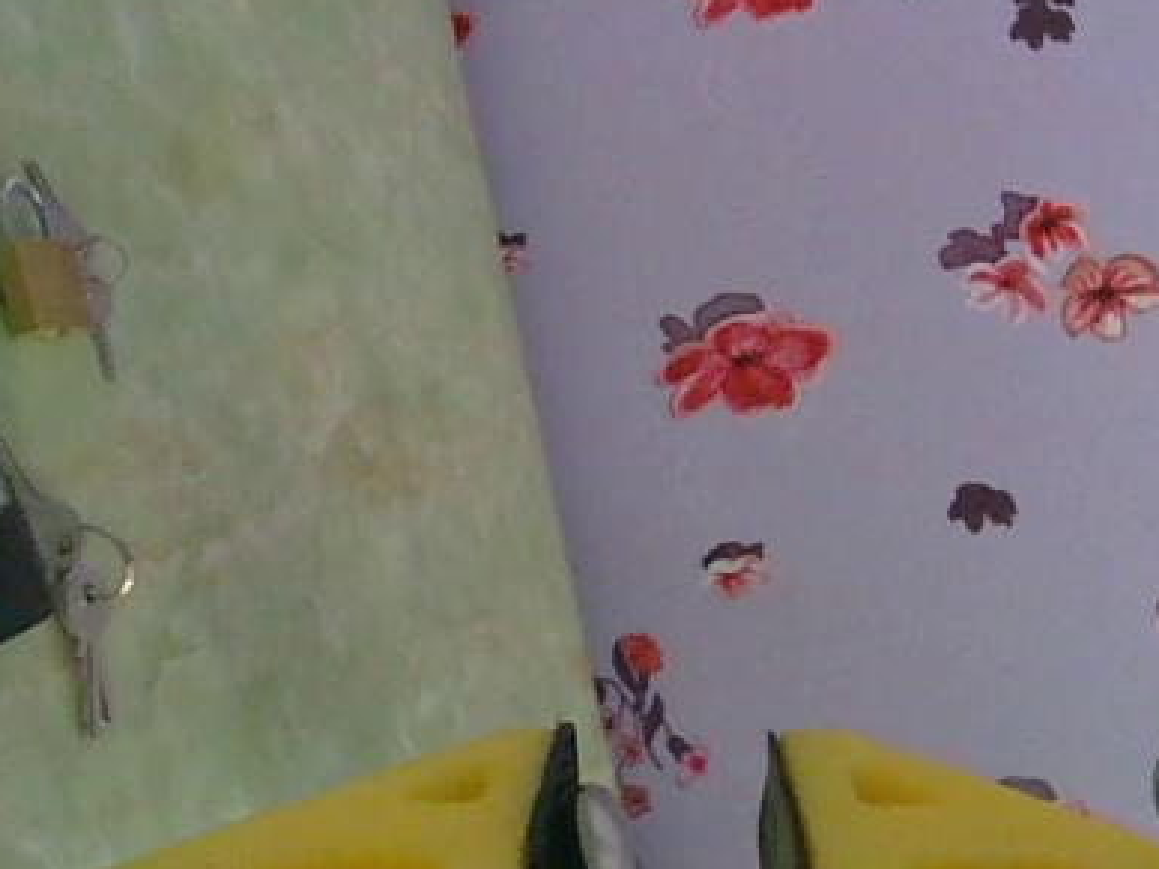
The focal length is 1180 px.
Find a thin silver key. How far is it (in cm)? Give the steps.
Location: (85, 613)
Edge pixels: (85, 568), (85, 733)
Size in the image = 733 - 568 = 165 px
Physical size: about 4.1 cm
Distance from the camera = focal length * physical size / size in the image = 1180 * 4.1 / 165 = 29.3 cm
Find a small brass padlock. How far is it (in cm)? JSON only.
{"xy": [40, 270], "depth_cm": 30.1}
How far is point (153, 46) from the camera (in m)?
0.406
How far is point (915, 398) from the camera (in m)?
0.771
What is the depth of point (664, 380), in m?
0.801
